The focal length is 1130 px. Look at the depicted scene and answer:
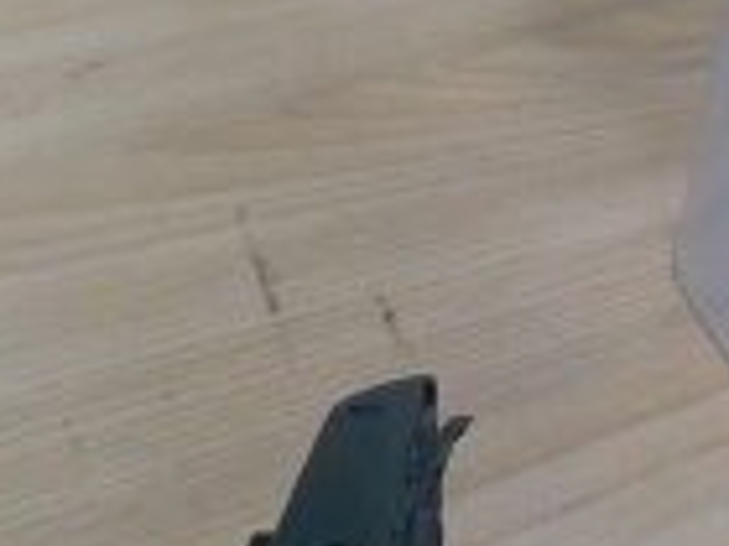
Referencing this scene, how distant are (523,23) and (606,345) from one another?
0.314 ft

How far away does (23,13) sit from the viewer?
11.33 inches

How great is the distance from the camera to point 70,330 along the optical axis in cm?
22.9

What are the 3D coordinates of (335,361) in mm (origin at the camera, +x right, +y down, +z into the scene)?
(-5, 17, 221)

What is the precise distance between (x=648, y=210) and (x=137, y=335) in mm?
108

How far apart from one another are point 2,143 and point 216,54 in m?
0.052

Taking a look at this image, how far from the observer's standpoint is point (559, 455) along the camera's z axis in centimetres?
20.5

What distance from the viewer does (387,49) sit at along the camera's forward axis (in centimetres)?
27.5

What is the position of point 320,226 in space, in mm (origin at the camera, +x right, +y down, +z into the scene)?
(-8, -9, 243)

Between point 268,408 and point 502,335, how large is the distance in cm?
4.8

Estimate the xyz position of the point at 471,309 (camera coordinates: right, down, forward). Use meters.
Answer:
(0.022, 0.008, 0.226)

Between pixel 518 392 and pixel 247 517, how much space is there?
5.6cm

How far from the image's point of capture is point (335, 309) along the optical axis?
228 mm

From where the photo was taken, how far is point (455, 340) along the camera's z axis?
22.2cm

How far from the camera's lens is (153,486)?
206 mm

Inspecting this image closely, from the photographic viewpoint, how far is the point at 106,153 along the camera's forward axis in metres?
0.258

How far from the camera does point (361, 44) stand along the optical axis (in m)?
0.277

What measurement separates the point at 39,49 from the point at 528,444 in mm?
152
